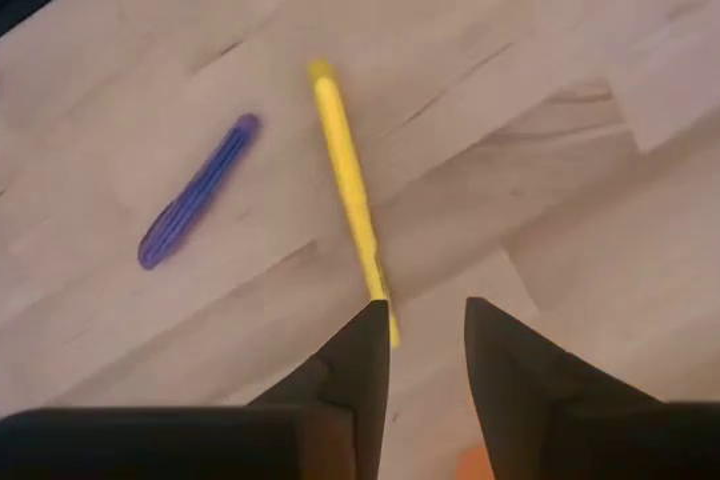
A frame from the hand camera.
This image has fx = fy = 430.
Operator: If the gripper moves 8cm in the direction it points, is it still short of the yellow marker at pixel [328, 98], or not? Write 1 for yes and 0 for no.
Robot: 1
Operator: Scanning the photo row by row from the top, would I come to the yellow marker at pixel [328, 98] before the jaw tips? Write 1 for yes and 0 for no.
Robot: 1
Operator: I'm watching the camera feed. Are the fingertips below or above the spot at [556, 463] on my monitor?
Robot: above
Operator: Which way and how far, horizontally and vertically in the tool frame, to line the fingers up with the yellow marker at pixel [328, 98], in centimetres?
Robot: 3.6cm left / 4.9cm up
